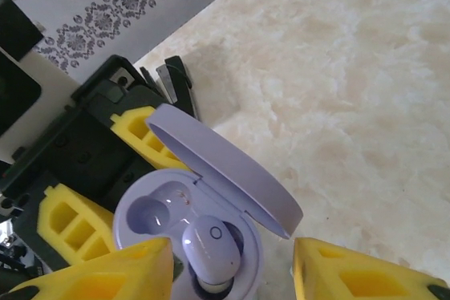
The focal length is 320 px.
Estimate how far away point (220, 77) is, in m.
0.465
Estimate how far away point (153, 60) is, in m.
0.552
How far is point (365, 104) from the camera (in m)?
0.351
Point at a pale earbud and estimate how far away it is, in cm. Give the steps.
Location: (210, 247)
Opposite edges: (197, 219), (228, 286)
Size in the image = sqrt((228 - 197)**2 + (286 - 219)**2) = 74 px
Actual size ~ 2.3 cm
Depth = focal length * actual size / size in the image = 320 * 2.3 / 74 = 9.9 cm
